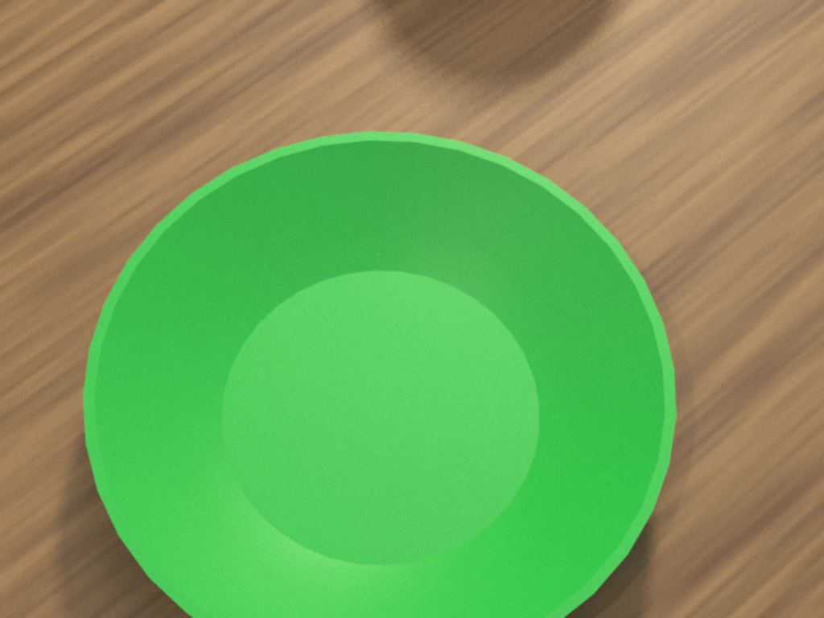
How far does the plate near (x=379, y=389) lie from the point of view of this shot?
43.1 centimeters
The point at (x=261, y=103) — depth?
47.7 centimeters
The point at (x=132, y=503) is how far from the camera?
39.6 centimeters
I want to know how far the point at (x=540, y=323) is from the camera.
43.6 centimeters
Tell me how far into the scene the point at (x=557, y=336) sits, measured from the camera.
43.3 centimeters
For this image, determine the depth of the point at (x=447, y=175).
44.3 centimeters
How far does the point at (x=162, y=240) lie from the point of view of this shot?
42.8 centimeters
